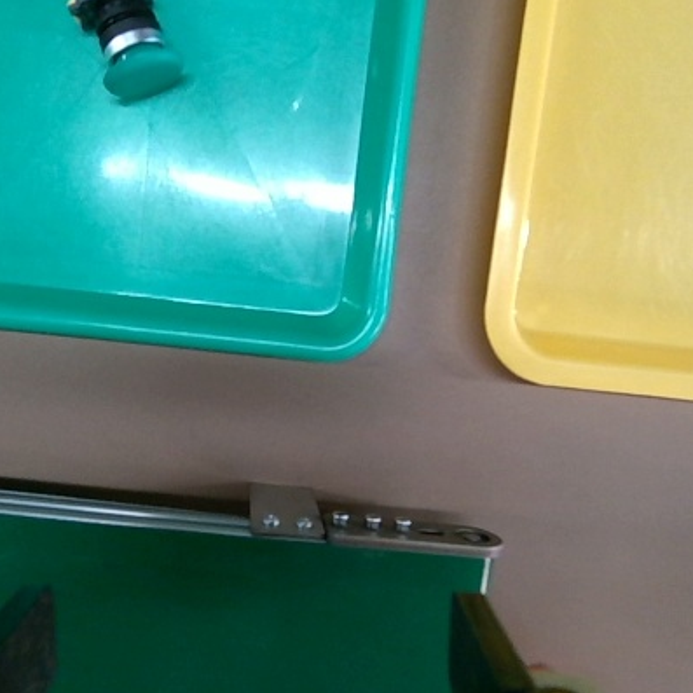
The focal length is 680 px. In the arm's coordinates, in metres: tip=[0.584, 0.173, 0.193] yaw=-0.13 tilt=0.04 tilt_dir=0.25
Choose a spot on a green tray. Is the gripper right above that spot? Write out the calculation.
Green tray: at (219, 215)
Going straight down, the gripper lands at: (265, 437)
Offset right in the picture ≈ -0.021 m
Offset up in the picture ≈ 0.116 m
Picture right, in the arm's axes = (cos(yaw), sin(yaw)) = (cos(-0.13), sin(-0.13)) = (0.992, -0.130)
Picture up, in the arm's axes = (-sin(yaw), cos(yaw)) = (0.130, 0.992)
Move = offset right · picture right + offset up · picture up = -0.021 · (0.992, -0.130) + 0.116 · (0.130, 0.992) = (-0.006, 0.118) m
Goal = tip + move = (0.584, 0.173) + (-0.006, 0.118) = (0.578, 0.291) m
Distance to move = √((-0.006)² + 0.118²) = 0.118 m
Lined up (within 0.02 m)? 0.118 ≥ 0.02, so no
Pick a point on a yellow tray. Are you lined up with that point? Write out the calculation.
Yellow tray: at (685, 102)
Going straight down, the gripper lands at: (265, 437)
Offset right in the picture ≈ 0.219 m
Offset up in the picture ≈ 0.172 m
Picture right, in the arm's axes = (cos(yaw), sin(yaw)) = (cos(-0.13), sin(-0.13)) = (0.992, -0.130)
Picture up, in the arm's axes = (-sin(yaw), cos(yaw)) = (0.130, 0.992)
Move = offset right · picture right + offset up · picture up = 0.219 · (0.992, -0.130) + 0.172 · (0.130, 0.992) = (0.240, 0.142) m
Goal = tip + move = (0.584, 0.173) + (0.240, 0.142) = (0.824, 0.315) m
Distance to move = √(0.240² + 0.142²) = 0.279 m
Lined up (within 0.02 m)? 0.279 ≥ 0.02, so no
